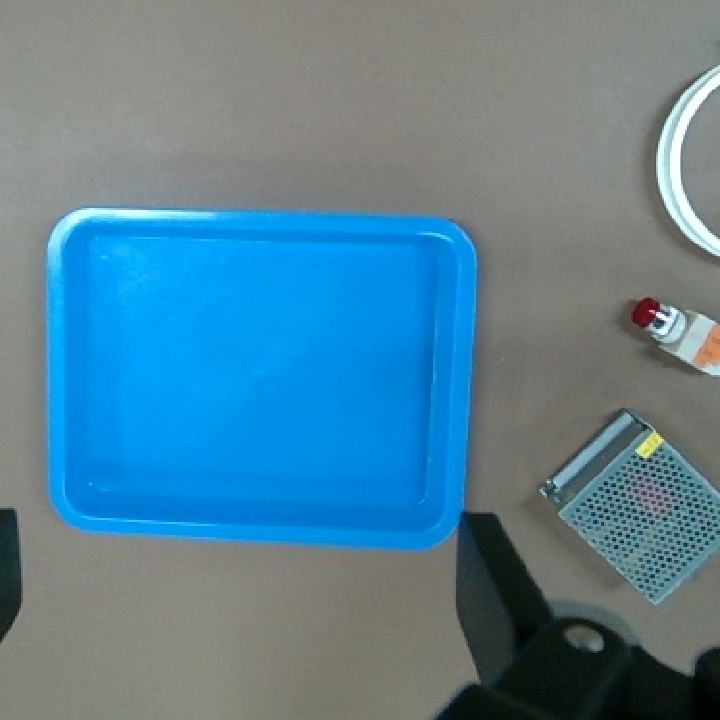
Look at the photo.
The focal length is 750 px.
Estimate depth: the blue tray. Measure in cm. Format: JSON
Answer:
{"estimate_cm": 61.3}
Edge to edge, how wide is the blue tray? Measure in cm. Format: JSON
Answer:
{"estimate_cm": 33.1}
